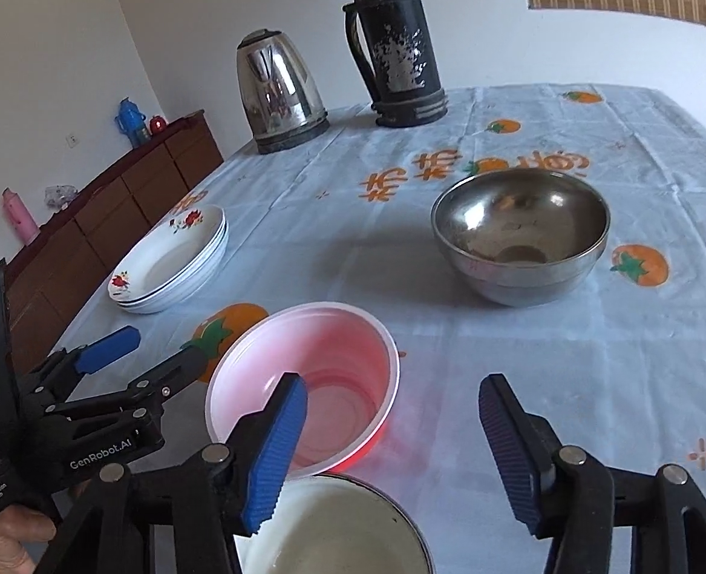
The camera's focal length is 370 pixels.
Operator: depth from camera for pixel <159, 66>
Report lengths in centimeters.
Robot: Pixel <159, 66> lies at roughly 212 cm from the camera.
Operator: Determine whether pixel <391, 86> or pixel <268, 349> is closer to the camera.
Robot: Out of pixel <391, 86> and pixel <268, 349>, closest to the camera is pixel <268, 349>.
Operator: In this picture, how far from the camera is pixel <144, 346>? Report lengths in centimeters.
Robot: From the viewpoint of this photo, pixel <144, 346> is 36 cm away.
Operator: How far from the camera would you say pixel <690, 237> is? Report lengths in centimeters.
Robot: The depth of pixel <690, 237> is 23 cm.
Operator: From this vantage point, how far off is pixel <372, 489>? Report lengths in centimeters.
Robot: The distance between the lens and pixel <372, 489> is 14 cm.
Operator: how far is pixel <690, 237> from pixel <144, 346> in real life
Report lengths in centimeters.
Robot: Taking depth into account, pixel <144, 346> and pixel <690, 237> are 56 cm apart.
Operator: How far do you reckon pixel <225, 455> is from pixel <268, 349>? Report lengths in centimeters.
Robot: Pixel <225, 455> and pixel <268, 349> are 17 cm apart.
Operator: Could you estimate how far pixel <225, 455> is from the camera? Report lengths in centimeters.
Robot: Seen from the camera, pixel <225, 455> lies at a depth of 8 cm.
